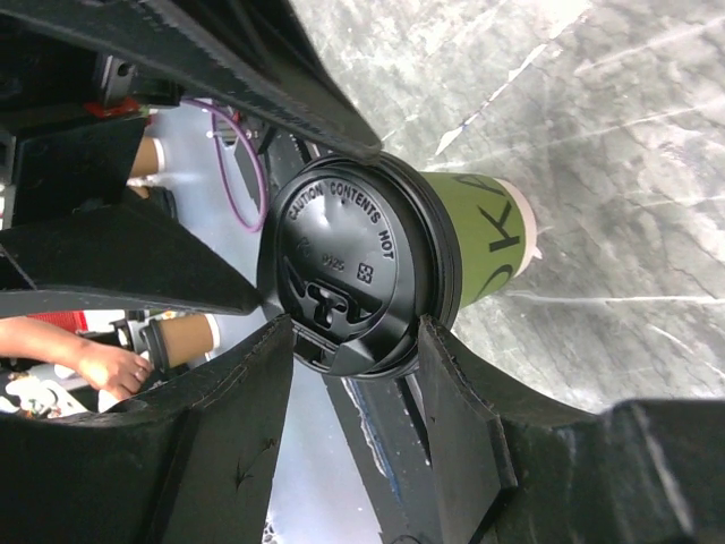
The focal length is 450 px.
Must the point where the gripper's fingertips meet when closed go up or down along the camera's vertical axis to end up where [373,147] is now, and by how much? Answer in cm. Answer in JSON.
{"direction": "up", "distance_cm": 5.4}

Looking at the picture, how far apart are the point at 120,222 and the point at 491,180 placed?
17.3cm

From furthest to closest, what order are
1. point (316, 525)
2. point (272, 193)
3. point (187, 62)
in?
1. point (316, 525)
2. point (272, 193)
3. point (187, 62)

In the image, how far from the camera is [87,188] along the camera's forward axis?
17.1 centimetres

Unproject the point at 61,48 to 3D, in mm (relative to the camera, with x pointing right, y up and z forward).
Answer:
(-94, 67, 133)

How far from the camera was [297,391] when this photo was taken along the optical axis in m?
0.522

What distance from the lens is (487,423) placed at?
0.063 metres

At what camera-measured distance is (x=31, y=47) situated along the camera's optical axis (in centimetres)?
12.4

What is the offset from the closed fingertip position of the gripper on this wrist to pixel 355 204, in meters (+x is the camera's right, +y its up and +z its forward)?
(0.000, 0.041, 0.004)

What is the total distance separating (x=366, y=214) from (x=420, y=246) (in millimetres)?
22

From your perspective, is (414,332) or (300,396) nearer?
(414,332)

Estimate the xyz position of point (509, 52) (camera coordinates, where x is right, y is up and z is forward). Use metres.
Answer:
(0.071, 0.111, 0.227)

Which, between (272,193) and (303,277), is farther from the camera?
(272,193)

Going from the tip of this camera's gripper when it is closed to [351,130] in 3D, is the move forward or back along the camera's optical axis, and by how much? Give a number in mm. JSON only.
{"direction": "back", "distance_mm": 23}

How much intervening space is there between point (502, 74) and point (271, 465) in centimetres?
21.5

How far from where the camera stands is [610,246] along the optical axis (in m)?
0.205

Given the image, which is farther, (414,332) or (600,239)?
(600,239)

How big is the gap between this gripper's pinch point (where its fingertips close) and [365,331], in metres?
0.008

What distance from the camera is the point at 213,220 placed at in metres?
0.648

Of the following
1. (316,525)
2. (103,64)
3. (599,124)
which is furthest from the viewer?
(316,525)

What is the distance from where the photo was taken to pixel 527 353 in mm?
255

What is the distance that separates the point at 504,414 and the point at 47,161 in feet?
0.526

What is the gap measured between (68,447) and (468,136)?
0.819ft

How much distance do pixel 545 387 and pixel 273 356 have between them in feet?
0.604

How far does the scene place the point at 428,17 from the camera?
265 millimetres

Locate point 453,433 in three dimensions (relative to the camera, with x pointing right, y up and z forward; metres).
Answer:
(0.016, -0.032, 0.086)

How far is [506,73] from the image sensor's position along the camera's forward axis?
0.231m
